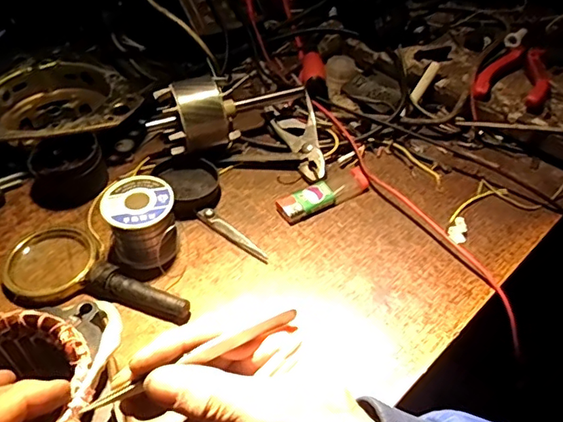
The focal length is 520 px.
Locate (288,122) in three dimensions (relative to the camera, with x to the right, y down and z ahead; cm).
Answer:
(0.7, -8.5, 50.5)

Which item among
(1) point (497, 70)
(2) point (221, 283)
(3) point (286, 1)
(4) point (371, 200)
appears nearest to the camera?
(2) point (221, 283)

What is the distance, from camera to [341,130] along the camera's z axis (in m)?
0.494

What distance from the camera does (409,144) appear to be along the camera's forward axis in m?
0.500

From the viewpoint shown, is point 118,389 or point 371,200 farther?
point 371,200

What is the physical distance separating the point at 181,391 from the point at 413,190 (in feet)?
0.945

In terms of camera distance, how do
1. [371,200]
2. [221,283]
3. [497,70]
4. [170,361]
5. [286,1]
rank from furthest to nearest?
[286,1] → [497,70] → [371,200] → [221,283] → [170,361]

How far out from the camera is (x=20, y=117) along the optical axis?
0.520 m

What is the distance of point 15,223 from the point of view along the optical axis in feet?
1.429

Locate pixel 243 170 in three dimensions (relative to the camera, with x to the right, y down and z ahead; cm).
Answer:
(-3.5, -3.7, 47.8)

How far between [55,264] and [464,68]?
0.430m

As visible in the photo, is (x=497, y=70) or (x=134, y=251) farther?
(x=497, y=70)

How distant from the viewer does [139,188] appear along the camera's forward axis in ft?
1.292

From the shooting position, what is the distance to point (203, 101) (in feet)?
1.463

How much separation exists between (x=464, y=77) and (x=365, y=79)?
0.326ft

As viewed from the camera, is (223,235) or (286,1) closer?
(223,235)

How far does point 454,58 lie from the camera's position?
556 millimetres

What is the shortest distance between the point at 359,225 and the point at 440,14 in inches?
13.02

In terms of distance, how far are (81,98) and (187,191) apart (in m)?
0.181

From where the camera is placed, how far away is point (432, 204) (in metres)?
0.452

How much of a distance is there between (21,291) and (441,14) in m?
0.535

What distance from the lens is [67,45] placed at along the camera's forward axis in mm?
605

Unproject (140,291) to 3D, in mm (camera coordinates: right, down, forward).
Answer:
(-101, 58, 375)
